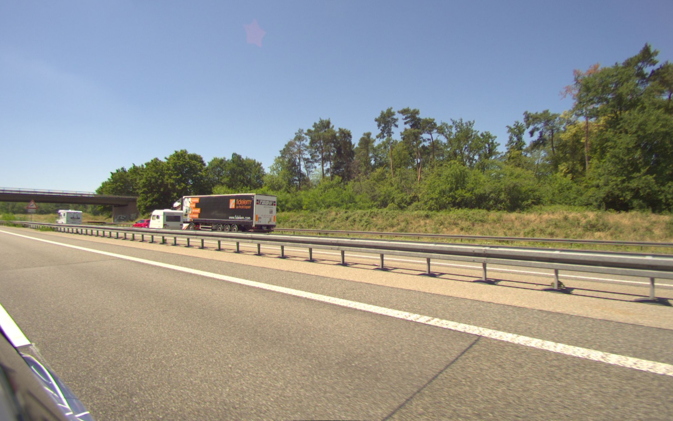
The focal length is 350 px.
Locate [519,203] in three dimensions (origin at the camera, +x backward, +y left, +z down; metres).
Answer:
(-46.42, -25.06, -0.80)

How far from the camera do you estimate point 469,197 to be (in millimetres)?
47042

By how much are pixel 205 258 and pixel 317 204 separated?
3917 centimetres

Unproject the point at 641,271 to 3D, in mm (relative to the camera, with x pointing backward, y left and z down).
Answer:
(-5580, -4951, 964)

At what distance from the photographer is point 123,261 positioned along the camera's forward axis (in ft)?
36.8

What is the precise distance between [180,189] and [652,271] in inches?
3267

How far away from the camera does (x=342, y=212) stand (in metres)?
46.8

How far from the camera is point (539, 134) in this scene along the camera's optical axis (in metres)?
55.7

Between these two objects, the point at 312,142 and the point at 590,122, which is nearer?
the point at 590,122

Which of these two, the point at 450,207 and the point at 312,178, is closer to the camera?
the point at 450,207

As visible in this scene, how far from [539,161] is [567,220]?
36282 mm

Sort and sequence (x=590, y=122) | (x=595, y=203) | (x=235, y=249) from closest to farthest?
(x=235, y=249) < (x=595, y=203) < (x=590, y=122)

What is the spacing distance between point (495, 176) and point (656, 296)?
44.2 meters

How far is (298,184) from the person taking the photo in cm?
7230

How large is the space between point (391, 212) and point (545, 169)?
1494 inches

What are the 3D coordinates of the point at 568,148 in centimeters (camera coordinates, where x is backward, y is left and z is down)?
(-5564, -3774, -935)

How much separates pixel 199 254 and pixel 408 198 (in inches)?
1760

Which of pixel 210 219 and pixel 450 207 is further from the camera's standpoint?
pixel 450 207

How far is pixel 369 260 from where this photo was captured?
11.5m

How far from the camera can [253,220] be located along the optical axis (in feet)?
106

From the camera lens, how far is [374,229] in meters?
39.8

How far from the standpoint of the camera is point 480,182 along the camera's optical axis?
48.8 meters

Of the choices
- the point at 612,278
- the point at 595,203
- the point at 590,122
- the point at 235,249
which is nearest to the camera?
the point at 612,278
